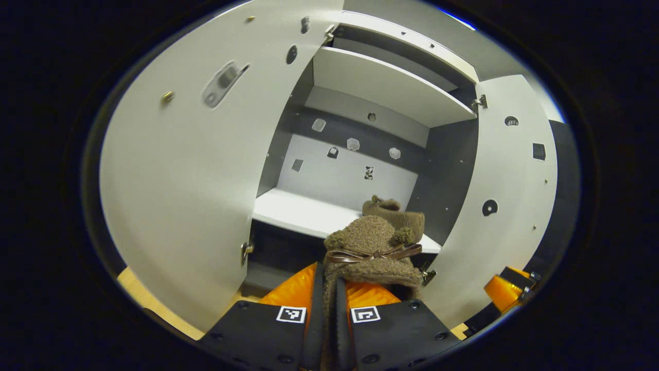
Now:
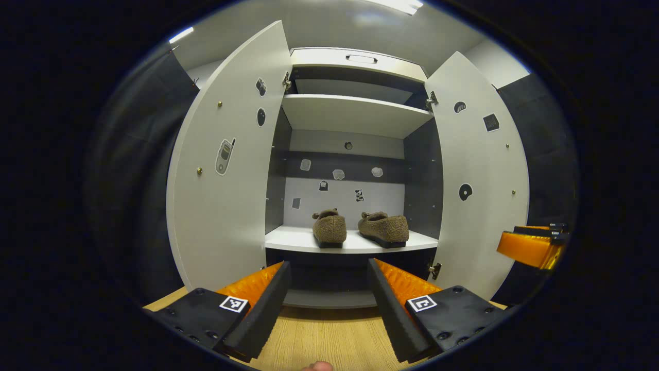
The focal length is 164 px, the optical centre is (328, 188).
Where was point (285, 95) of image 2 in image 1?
[322, 46]
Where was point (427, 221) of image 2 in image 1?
[433, 222]
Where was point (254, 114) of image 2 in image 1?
[284, 48]
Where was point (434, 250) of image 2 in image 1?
[434, 256]
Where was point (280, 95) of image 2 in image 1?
[317, 45]
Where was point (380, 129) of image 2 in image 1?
[413, 110]
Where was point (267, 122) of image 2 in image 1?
[296, 64]
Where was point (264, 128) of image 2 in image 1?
[290, 69]
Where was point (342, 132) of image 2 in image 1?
[370, 102]
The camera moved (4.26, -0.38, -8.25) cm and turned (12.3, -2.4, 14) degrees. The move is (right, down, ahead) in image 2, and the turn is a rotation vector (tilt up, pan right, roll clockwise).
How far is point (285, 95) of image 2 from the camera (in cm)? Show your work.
Same point in image 1: (322, 46)
Lens distortion: too large to triangulate
Estimated depth ~ 43.7 cm
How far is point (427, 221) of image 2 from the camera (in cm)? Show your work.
Same point in image 1: (433, 222)
Lens distortion: too large to triangulate
Estimated depth ~ 47.6 cm
